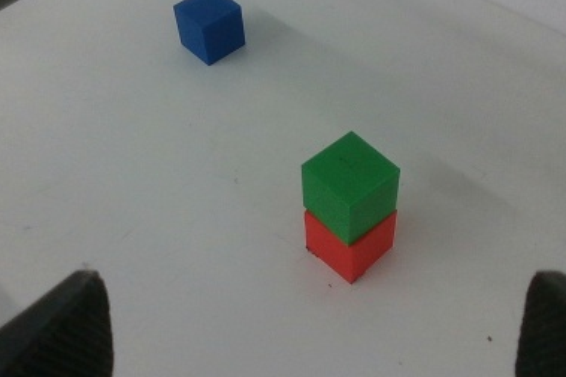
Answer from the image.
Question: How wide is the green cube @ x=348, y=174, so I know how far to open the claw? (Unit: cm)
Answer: 6.8 cm

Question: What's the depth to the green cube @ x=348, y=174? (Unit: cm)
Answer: 47.0 cm

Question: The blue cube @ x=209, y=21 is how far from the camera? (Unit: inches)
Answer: 25.9 in

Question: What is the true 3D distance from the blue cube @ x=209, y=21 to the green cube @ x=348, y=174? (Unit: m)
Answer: 0.261 m

